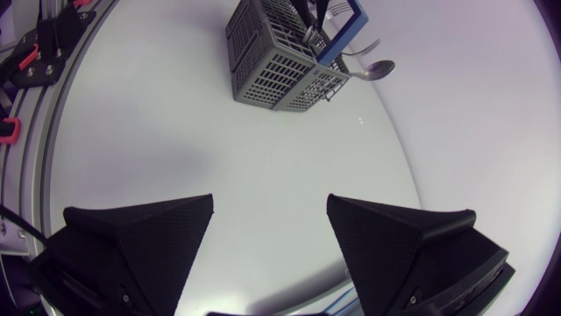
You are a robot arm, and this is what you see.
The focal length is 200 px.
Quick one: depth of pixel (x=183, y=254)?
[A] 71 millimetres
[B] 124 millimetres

[A]

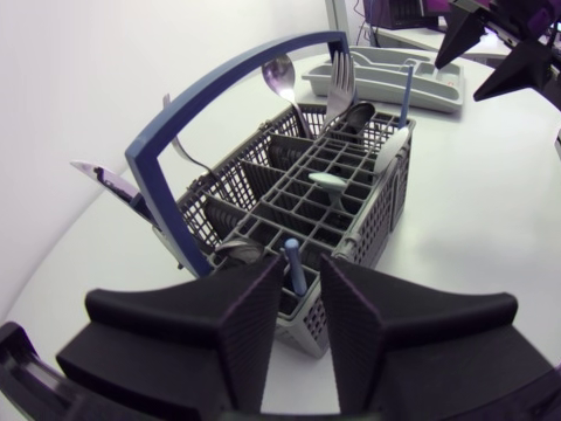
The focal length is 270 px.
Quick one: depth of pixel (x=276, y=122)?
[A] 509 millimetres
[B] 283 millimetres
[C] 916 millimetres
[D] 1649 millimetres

[B]

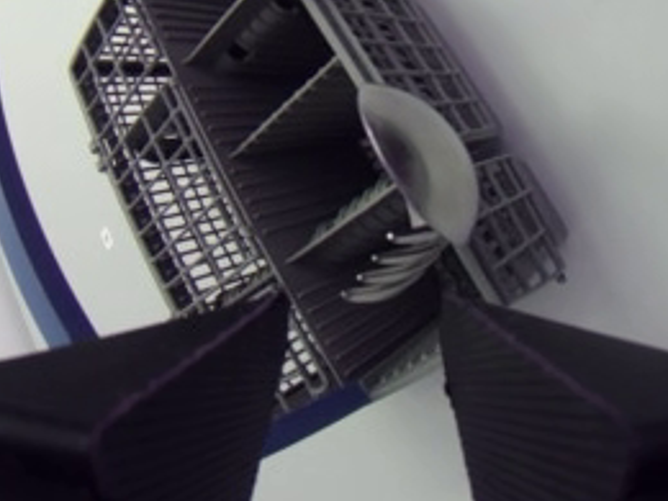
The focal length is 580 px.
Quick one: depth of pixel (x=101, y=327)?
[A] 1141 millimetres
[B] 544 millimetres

[B]

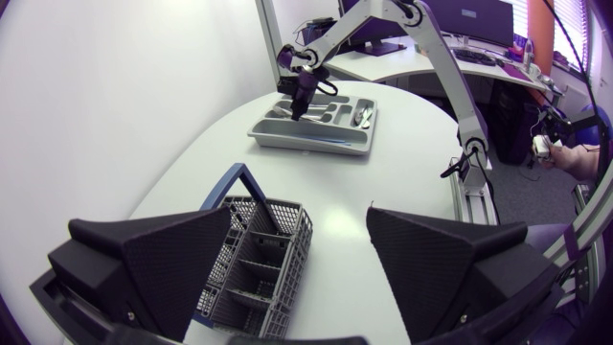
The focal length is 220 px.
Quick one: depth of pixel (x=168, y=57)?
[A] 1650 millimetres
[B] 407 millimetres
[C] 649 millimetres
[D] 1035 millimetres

[C]

